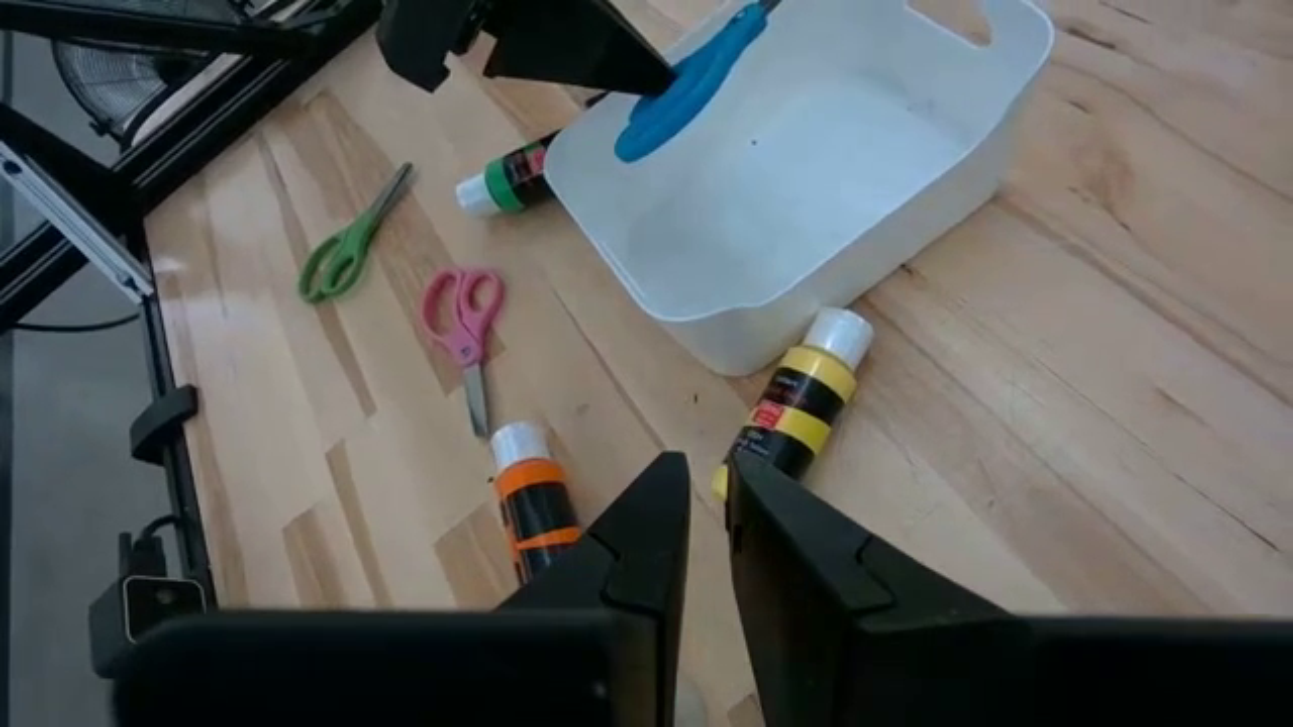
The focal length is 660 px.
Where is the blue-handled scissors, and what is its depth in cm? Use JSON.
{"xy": [667, 112], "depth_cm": 26.9}
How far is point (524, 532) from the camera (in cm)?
29.9
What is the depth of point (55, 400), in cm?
203.5
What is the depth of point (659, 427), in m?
0.333
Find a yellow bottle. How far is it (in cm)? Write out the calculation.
Position in the image: (805, 396)
Opposite edges: (764, 393), (829, 431)
Apparent span = sqrt((829 - 764)^2 + (431 - 393)^2) = 75 px
Actual span ≈ 3.1 cm
Distance from the camera = focal length * actual span / apparent span = 660 * 3.1 / 75 = 27.3 cm
